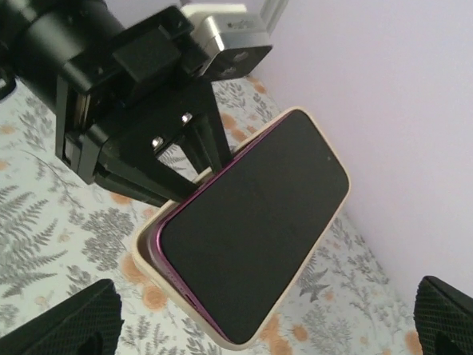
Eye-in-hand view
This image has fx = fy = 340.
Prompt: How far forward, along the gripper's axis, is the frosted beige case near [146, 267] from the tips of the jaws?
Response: 2.1 inches

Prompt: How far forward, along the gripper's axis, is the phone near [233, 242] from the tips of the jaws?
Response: 2.7 inches

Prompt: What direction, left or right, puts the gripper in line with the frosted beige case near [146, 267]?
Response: left

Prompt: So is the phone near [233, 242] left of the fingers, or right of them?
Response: left

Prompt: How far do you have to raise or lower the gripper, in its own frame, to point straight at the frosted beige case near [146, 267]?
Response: down by 1.3 inches

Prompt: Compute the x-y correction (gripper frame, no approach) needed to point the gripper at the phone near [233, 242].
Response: left by 0.7 inches / down by 1.2 inches

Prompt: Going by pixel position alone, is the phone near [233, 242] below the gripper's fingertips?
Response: no

